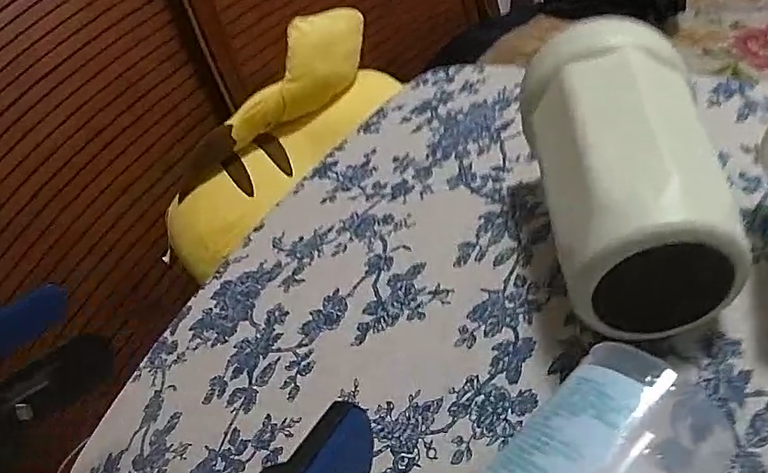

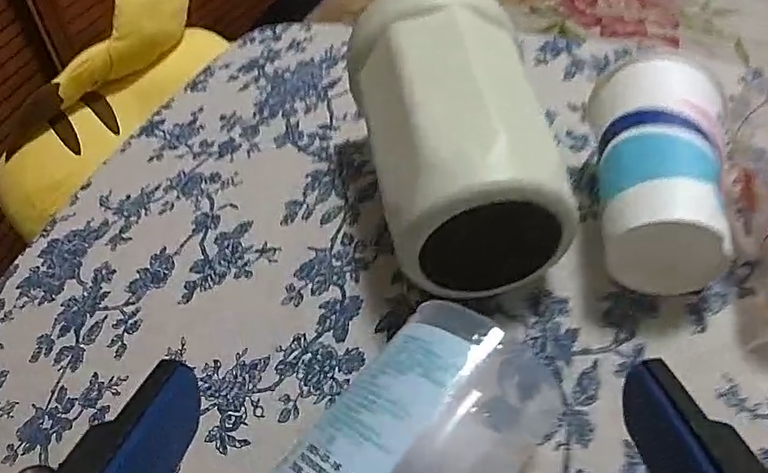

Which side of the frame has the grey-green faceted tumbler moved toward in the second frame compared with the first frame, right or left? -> left
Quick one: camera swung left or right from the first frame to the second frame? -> right
